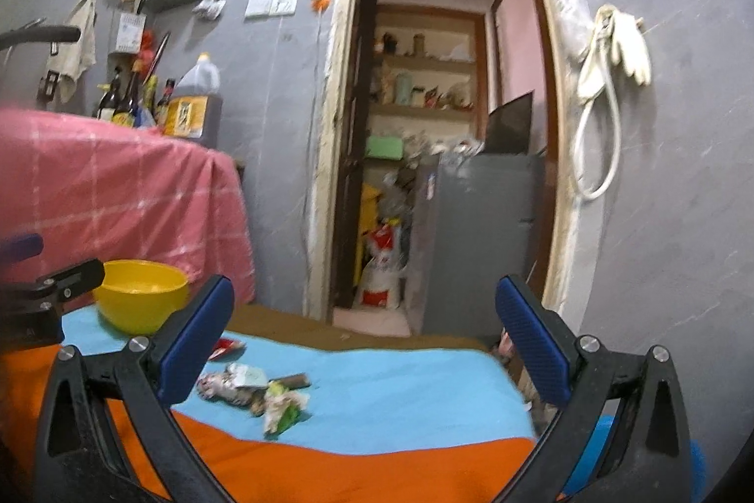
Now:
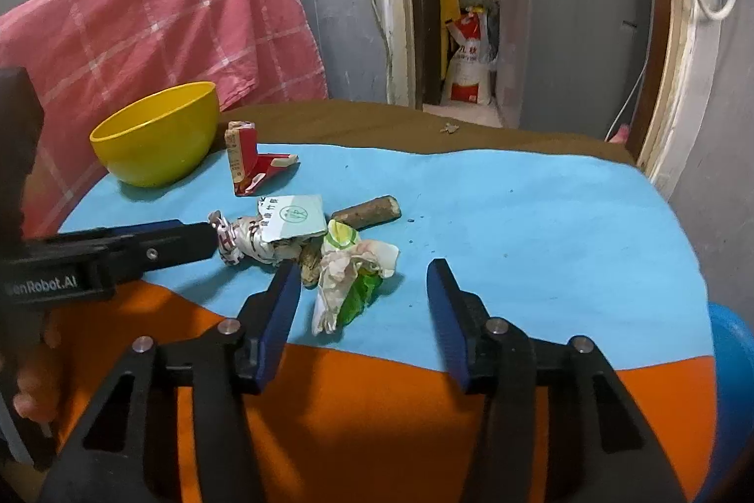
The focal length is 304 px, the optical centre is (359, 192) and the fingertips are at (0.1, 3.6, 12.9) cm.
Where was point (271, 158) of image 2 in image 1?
[228, 341]
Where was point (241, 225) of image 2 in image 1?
[216, 376]
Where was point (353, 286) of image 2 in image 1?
[285, 411]
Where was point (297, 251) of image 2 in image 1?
[249, 395]
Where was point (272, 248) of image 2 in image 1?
[236, 391]
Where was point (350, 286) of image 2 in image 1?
[284, 411]
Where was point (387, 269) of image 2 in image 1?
[303, 405]
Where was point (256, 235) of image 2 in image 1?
[227, 383]
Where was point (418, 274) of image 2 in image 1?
[321, 413]
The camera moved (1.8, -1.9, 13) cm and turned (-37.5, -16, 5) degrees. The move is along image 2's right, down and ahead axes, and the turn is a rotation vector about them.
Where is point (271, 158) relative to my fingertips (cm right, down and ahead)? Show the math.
Match in image 1: (228, 341)
Lens distortion: too large to triangulate
Estimated depth ≈ 21.1 cm
Right of the camera ≈ -6.4 cm
Down from the camera ≈ -2.4 cm
From the fingertips = (right, down, depth) - fingertips = (-6.4, -2.4, 21.1) - (0.1, 3.6, 12.9) = (-6.5, -6.0, 8.2) cm
Between the fingers? no
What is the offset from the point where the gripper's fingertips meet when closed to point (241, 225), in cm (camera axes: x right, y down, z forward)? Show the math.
Match in image 1: (216, 376)
Lens distortion: too large to triangulate
Estimated depth ≈ 15.5 cm
Right of the camera ≈ -6.4 cm
Down from the camera ≈ 1.8 cm
From the fingertips = (right, down, depth) - fingertips = (-6.4, 1.8, 15.5) - (0.1, 3.6, 12.9) = (-6.5, -1.8, 2.6) cm
Between the fingers? no
